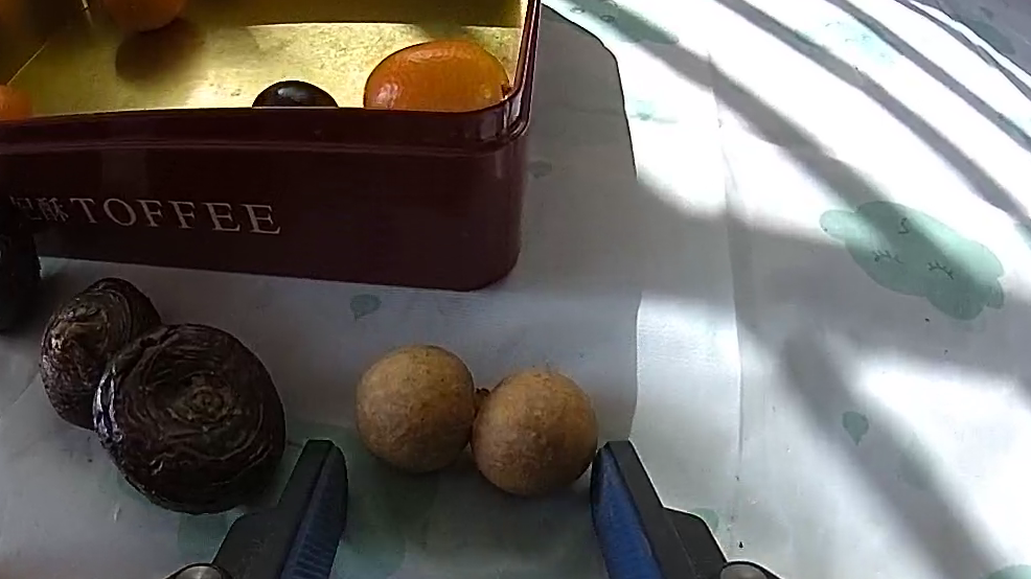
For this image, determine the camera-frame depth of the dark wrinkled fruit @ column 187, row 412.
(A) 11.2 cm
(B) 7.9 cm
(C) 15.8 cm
(A) 11.2 cm
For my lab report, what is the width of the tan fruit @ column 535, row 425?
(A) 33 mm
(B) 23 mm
(B) 23 mm
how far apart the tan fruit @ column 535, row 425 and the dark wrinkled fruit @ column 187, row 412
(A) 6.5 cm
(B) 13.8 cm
(A) 6.5 cm
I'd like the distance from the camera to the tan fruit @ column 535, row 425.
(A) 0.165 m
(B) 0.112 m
(B) 0.112 m
